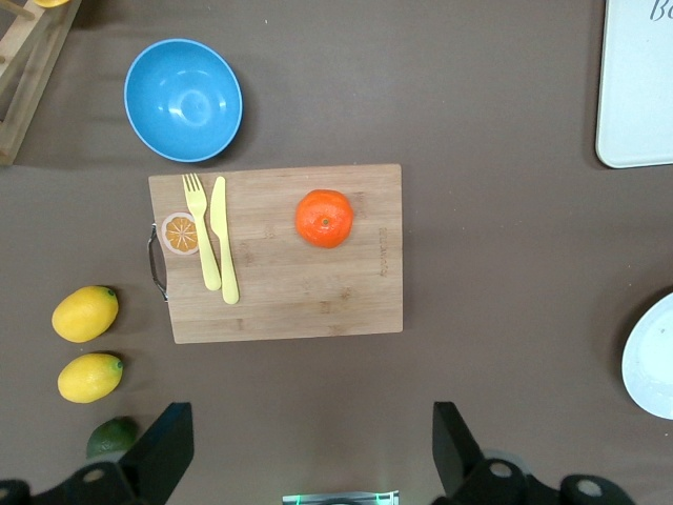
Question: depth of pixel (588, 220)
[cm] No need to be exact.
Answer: Approximately 57 cm

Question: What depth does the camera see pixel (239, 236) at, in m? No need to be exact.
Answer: Approximately 0.55 m

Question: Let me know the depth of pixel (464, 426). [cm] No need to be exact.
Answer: Approximately 13 cm

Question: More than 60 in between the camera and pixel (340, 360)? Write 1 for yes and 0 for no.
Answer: 0

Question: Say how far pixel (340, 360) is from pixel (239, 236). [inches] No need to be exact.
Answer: Approximately 9 in

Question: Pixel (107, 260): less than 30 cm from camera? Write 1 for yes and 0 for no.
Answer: 0

